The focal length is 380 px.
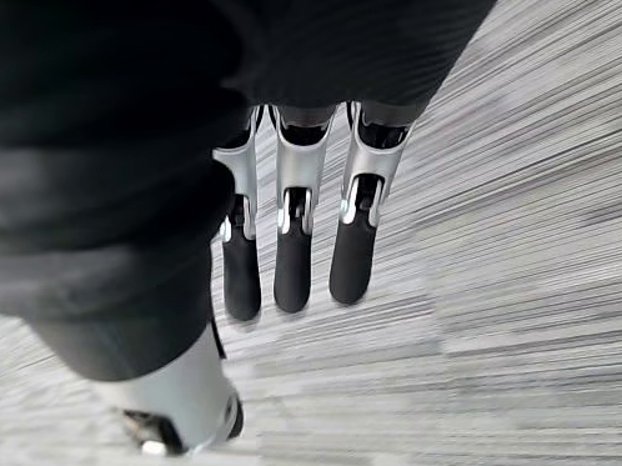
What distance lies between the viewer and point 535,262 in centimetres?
57.1

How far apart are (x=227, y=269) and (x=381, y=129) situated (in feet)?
0.234

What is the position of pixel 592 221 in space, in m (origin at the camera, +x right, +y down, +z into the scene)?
(0.362, -0.014, 0.534)

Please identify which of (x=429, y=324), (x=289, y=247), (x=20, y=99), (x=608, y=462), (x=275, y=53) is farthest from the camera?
(x=429, y=324)

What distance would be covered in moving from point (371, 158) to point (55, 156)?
0.101m

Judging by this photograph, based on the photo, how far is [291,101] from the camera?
0.293 feet

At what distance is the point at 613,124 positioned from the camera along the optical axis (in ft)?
1.740

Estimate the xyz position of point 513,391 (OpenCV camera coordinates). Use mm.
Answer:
(289, 229, 575)

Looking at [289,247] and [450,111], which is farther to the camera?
[450,111]

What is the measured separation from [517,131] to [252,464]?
2.885 ft

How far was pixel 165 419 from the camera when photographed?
0.068 meters

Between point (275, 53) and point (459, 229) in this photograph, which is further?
point (459, 229)

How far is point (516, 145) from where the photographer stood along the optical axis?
59.6 centimetres

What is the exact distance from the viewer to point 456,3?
7.3 centimetres

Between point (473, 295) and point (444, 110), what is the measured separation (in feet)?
1.005

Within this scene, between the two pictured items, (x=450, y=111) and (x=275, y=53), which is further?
(x=450, y=111)

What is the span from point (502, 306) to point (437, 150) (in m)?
0.267

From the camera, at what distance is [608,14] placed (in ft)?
1.784

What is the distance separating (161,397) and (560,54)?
68.8cm

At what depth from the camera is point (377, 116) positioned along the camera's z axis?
118mm

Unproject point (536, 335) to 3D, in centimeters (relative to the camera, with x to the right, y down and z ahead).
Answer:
(31.2, 14.4, 56.4)

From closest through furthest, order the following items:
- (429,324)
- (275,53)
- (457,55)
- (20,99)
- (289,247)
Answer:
(20,99) → (275,53) → (457,55) → (289,247) → (429,324)

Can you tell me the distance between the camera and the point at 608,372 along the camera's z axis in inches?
20.22
